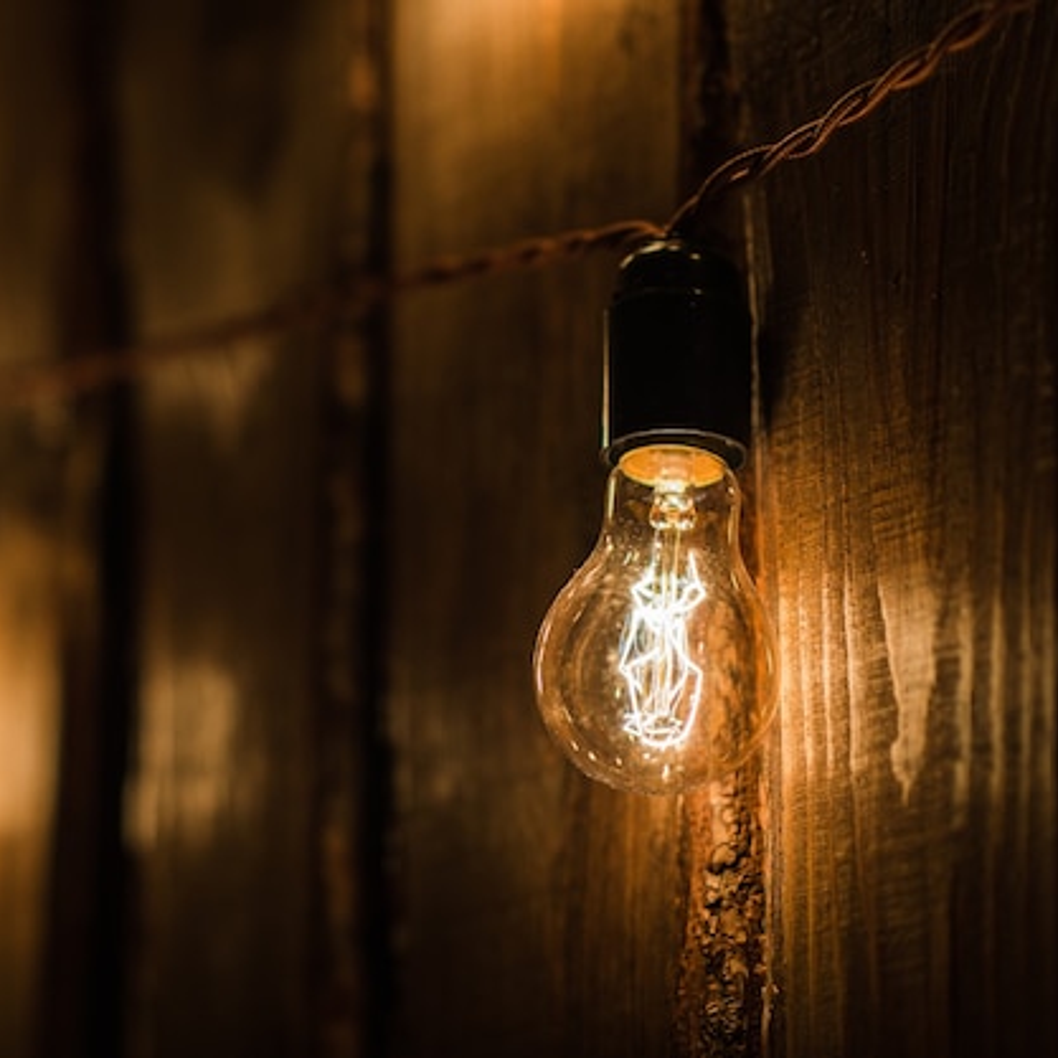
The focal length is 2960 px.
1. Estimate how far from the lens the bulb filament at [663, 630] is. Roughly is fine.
Approx. 29 inches.
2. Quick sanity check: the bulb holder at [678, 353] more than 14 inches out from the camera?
Yes.
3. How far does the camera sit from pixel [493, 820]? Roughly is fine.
Approx. 34 inches.
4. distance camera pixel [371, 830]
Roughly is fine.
Approx. 37 inches.
